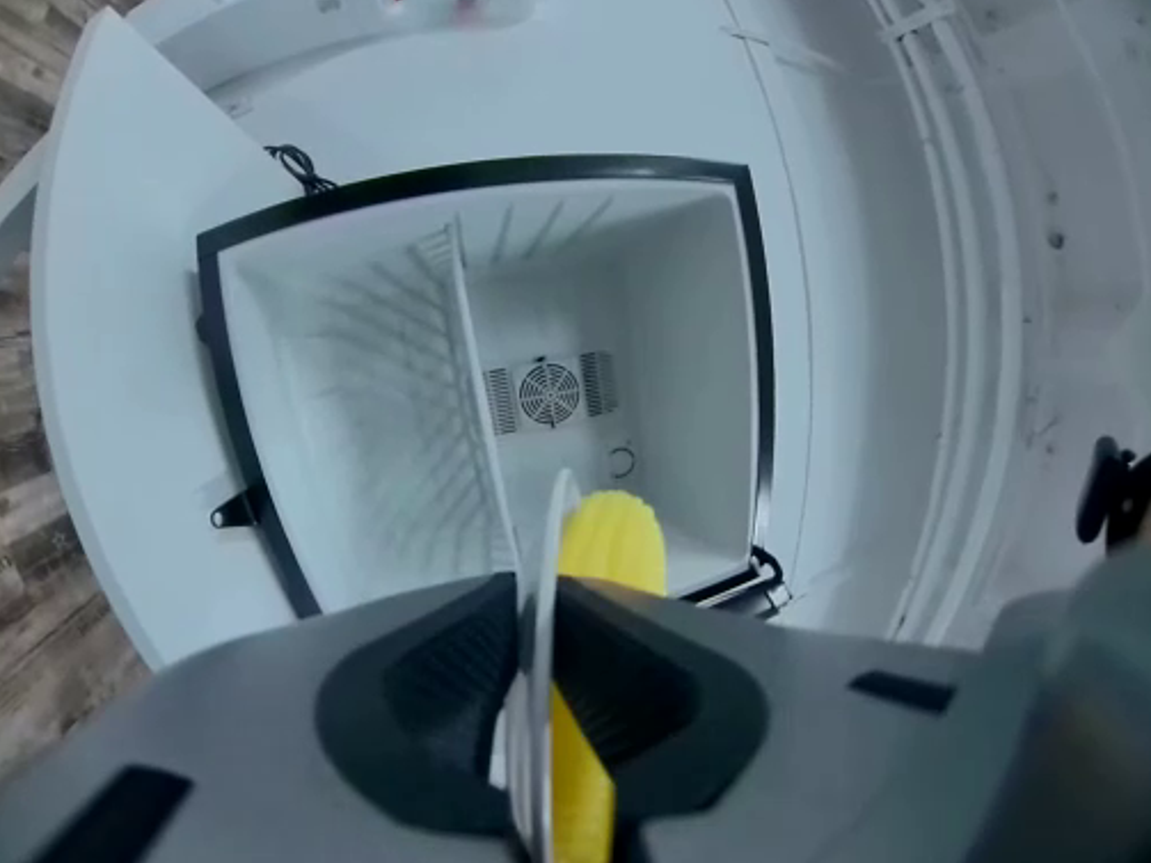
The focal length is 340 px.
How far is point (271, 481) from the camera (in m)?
0.219
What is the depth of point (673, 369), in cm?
38.8
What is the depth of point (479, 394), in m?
0.277
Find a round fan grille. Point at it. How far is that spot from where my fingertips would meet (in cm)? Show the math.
Where the fingertips would meet: pixel (567, 564), depth ≈ 11.0 cm
Round fan grille: pixel (552, 390), depth ≈ 45.3 cm
Ahead = object depth - fingertip depth = 45.3 - 11.0 = 34.3 cm
Right of the fingertips ≈ 0.3 cm
Down from the fingertips ≈ -7.4 cm
Total distance = sqrt(ahead^2 + right^2 + down^2) = sqrt(34.3^2 + 0.3^2 + (-7.4)^2) = 35.1 cm
